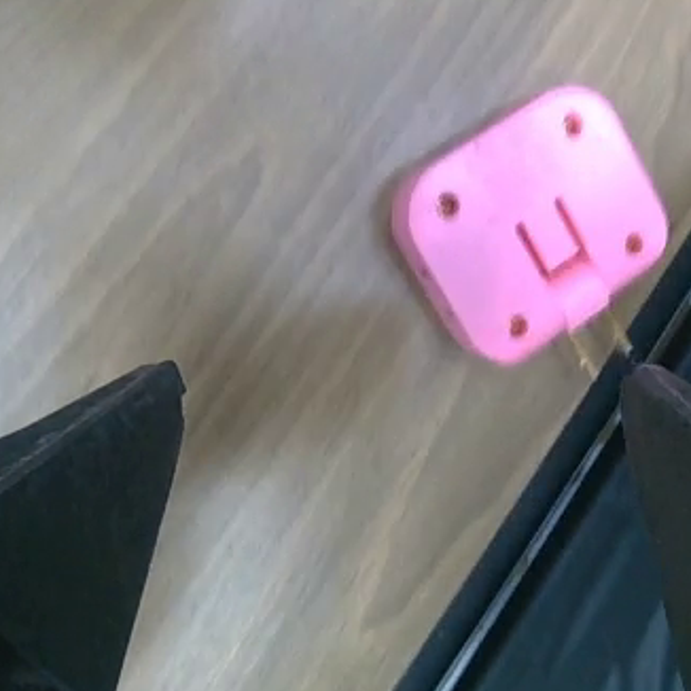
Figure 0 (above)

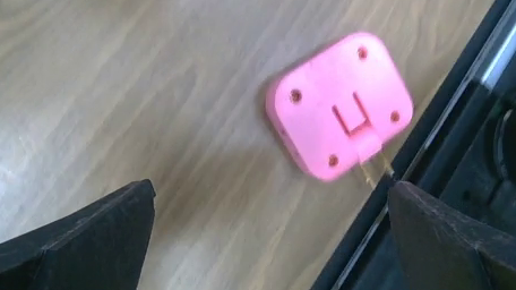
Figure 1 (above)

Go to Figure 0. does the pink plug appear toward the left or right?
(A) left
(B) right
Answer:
B
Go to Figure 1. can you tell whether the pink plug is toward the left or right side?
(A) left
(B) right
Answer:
B
